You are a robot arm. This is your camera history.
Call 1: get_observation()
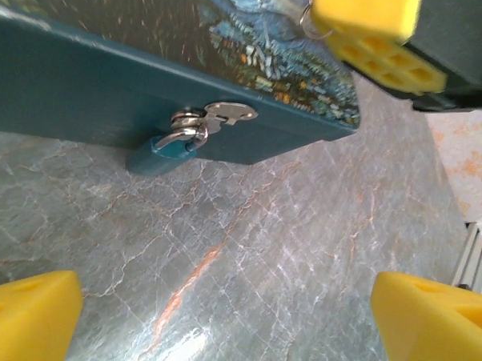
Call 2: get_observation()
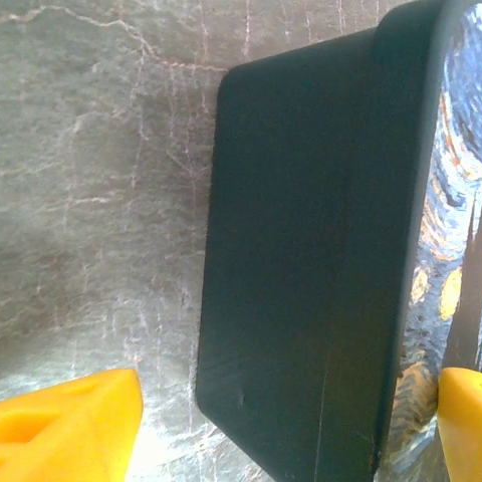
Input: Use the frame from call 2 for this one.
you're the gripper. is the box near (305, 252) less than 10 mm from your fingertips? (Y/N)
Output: N
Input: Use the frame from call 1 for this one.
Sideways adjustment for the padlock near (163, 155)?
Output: Left 27 mm
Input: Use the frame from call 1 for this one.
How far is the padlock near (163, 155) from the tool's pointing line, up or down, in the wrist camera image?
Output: Up 18 mm
